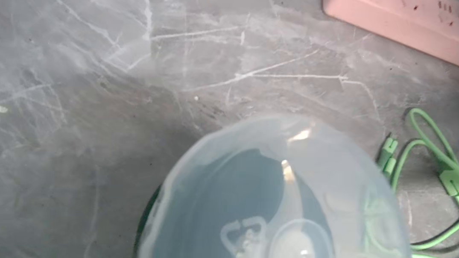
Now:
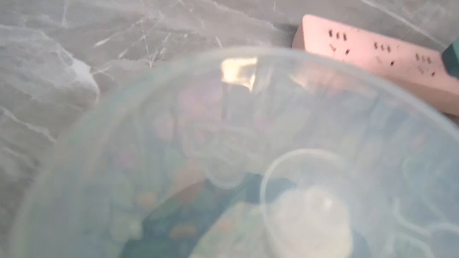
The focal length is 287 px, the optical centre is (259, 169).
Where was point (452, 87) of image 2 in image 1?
out of view
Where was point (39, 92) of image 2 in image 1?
out of view
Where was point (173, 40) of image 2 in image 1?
out of view
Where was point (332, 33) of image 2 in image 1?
out of view
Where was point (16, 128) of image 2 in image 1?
[80, 26]
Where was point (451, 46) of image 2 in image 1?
out of view
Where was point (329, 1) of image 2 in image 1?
out of view
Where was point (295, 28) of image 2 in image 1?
out of view
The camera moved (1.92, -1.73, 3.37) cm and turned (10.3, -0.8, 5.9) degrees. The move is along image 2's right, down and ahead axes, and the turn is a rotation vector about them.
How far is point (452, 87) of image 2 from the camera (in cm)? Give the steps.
In image 1: out of view, so can't triangulate
Estimated depth ≈ 25.1 cm
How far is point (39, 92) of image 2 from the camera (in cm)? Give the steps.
In image 1: out of view, so can't triangulate
Estimated depth ≈ 17.2 cm
